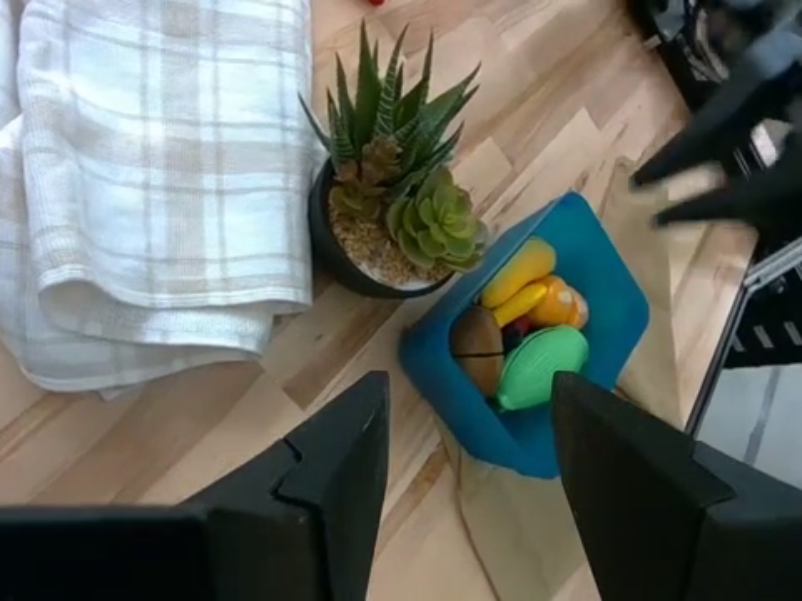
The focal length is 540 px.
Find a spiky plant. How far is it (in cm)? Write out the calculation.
Location: (388, 144)
Edges: (337, 80), (442, 164)
Size in pixels = √((442 − 337)² + (164 − 80)²) = 134 px
Physical size ≈ 6.9 cm
Distance = focal length × physical size ÷ size in pixels = 540 × 6.9 ÷ 134 = 27.8 cm
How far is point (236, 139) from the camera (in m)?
0.30
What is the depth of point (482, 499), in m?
0.39
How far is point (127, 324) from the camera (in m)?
0.25
